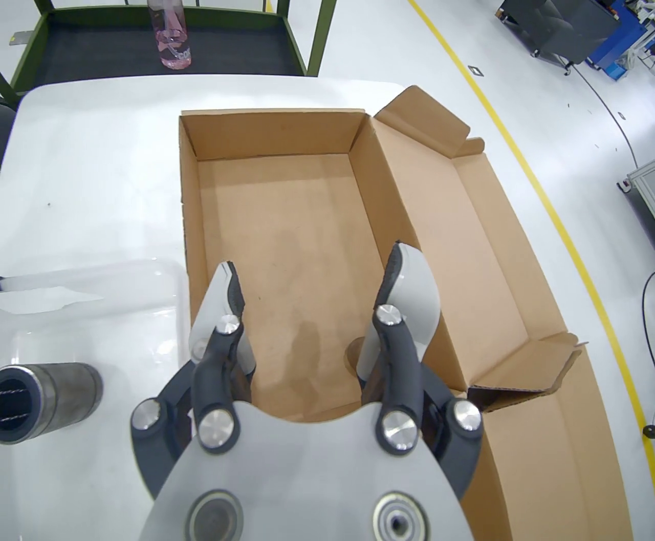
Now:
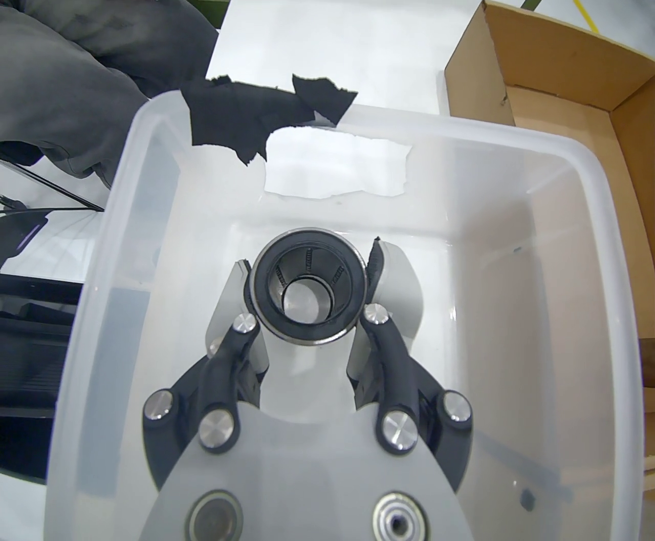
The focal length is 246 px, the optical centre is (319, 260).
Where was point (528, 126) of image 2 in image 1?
[265, 188]
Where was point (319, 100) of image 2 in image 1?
out of view
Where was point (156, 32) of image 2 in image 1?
out of view
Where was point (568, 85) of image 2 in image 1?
[296, 146]
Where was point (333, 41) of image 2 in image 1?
[96, 149]
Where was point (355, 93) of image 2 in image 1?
out of view
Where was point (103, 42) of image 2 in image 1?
out of view
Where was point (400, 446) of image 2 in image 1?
on the gripper
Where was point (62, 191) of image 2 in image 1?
out of view
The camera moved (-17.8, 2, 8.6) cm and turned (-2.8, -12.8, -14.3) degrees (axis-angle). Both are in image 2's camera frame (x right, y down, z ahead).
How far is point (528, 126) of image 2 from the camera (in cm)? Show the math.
In image 1: (265, 188)
Lens distortion: too large to triangulate
Depth by eye ≈ 22.0 cm
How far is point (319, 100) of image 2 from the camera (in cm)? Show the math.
In image 1: out of view, so can't triangulate
Depth by eye ≈ 9.2 cm
